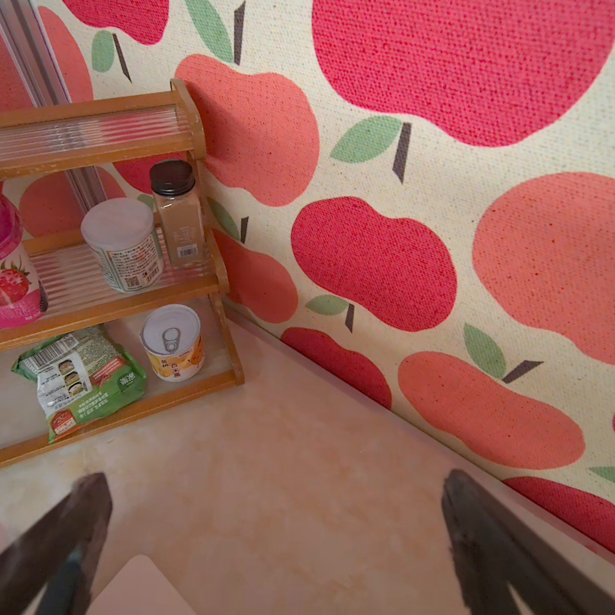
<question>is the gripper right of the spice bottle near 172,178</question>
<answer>Yes.</answer>
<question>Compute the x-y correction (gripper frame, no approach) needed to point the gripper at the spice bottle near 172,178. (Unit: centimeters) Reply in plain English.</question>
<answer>The in-plane displacement from the gripper axis to the spice bottle near 172,178 amounts to 10.1 centimeters left and 3.5 centimeters up.</answer>
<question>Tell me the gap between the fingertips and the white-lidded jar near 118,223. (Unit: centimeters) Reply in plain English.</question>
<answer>The separation between the fingertips and the white-lidded jar near 118,223 measures 32.1 centimeters.</answer>
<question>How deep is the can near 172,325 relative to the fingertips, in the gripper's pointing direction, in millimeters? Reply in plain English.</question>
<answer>The fingertips would draw level with the can near 172,325 after a forward move of 323 millimeters.</answer>
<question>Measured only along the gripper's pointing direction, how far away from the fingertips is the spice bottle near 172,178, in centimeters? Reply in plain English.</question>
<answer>Only counting the approach direction, the spice bottle near 172,178 is forward of the fingertip plane by 28.9 centimeters.</answer>
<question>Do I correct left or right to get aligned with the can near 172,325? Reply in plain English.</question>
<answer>Relative to the gripper, the can near 172,325 is on the left.</answer>
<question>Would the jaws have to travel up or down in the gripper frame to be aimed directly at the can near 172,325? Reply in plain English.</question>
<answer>In the gripper's frame, pointing straight at the can near 172,325 requires the gripper to move down.</answer>
